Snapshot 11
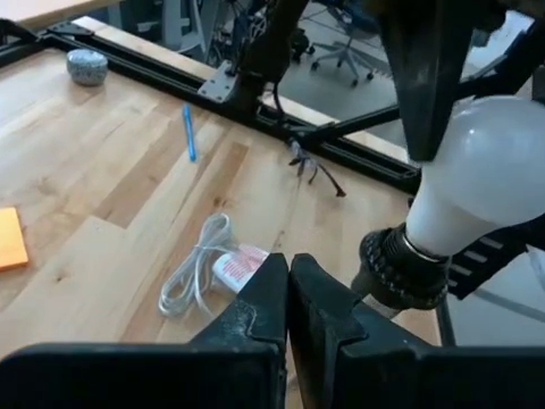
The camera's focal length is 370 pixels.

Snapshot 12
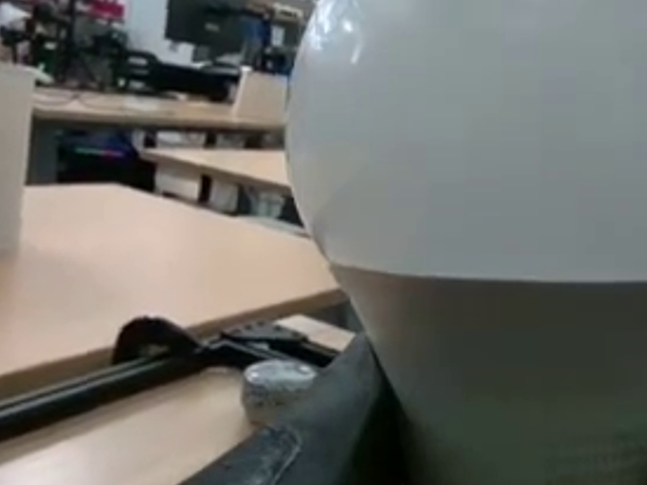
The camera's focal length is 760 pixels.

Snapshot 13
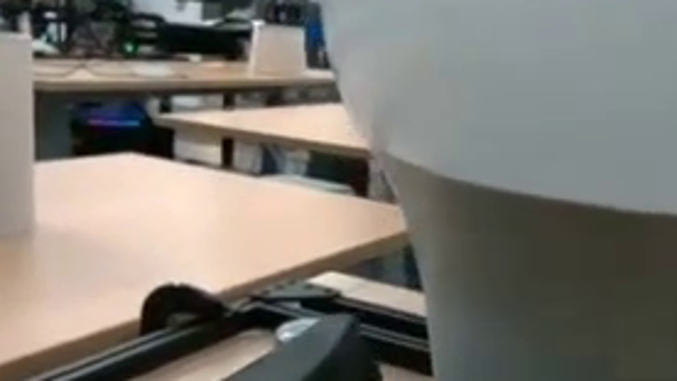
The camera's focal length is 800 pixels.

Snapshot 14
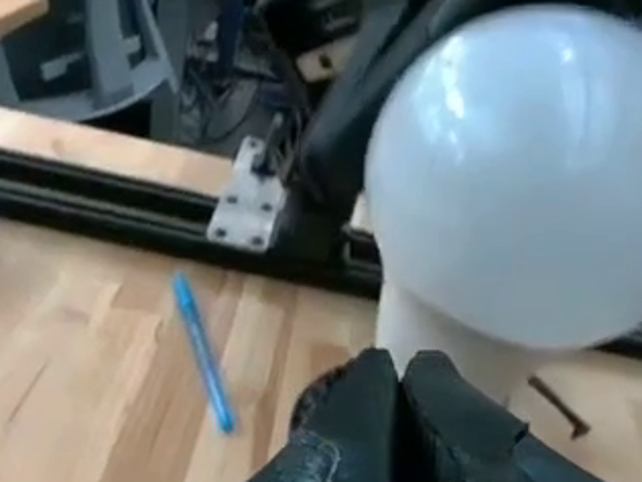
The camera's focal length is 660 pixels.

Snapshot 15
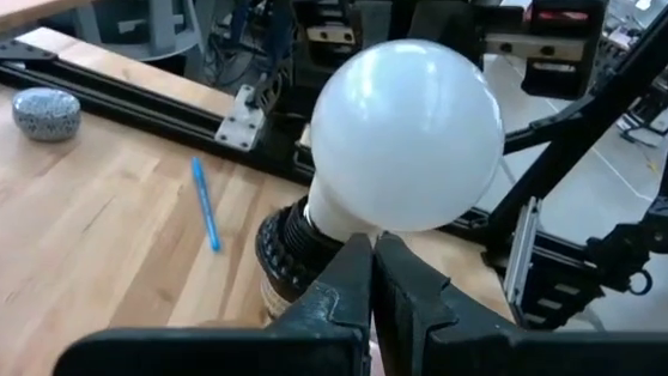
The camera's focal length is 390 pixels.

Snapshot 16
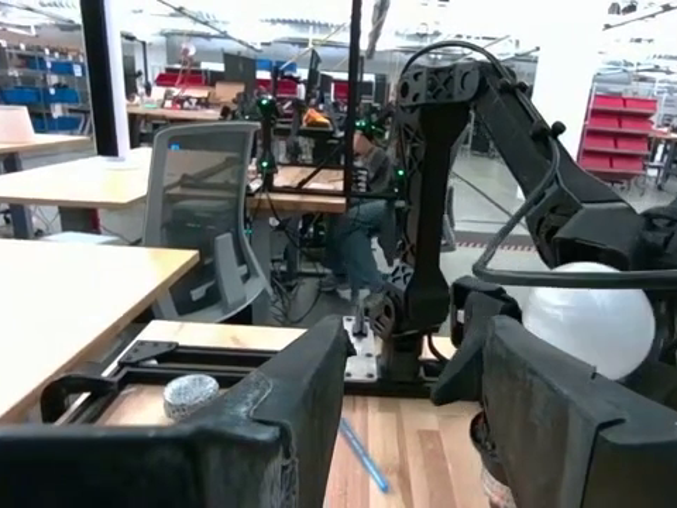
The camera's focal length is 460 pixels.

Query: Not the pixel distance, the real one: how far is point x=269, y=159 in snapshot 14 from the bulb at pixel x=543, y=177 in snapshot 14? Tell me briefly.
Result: Best guess: 54.8 cm.
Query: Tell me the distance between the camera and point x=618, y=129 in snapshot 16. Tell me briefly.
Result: Maybe 482.8 cm.
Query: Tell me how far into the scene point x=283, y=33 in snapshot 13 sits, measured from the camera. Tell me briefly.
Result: 353.6 cm from the camera.
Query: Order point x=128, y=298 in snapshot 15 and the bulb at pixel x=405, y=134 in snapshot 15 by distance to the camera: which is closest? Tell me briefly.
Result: The bulb at pixel x=405, y=134 in snapshot 15, it seems.
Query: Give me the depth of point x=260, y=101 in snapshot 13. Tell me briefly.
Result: Estimated at 355.9 cm.
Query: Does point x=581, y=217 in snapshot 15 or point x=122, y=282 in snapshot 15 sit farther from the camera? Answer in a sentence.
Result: Point x=581, y=217 in snapshot 15 sits farther back.
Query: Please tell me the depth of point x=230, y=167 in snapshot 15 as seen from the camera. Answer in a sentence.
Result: The depth is 52.4 cm.
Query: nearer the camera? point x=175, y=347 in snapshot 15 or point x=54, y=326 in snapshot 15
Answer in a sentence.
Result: Point x=175, y=347 in snapshot 15 sits closer.
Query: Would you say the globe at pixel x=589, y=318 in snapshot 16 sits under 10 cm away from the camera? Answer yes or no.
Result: no
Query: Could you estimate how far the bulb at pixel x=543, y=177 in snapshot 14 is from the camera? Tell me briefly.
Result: Looks like 10.6 cm.
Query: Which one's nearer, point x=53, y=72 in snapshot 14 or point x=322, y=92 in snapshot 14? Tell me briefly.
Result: Looks like point x=322, y=92 in snapshot 14.
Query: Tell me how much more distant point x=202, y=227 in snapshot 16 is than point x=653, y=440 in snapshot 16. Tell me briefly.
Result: Roughly 148.8 cm farther from the camera.
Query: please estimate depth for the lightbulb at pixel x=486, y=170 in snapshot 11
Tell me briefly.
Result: 16.7 cm, roughly.
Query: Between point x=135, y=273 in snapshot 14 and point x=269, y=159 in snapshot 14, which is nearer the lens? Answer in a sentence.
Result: Point x=135, y=273 in snapshot 14 is the nearer one.
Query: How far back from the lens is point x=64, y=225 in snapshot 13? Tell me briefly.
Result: Maybe 114.5 cm.
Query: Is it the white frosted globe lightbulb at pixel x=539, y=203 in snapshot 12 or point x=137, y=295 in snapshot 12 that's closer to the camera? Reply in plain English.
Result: The white frosted globe lightbulb at pixel x=539, y=203 in snapshot 12, I think.
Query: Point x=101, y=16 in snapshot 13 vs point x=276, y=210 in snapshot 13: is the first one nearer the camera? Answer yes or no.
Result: no
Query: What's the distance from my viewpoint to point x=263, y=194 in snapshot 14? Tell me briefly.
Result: Somewhere near 59.5 cm.
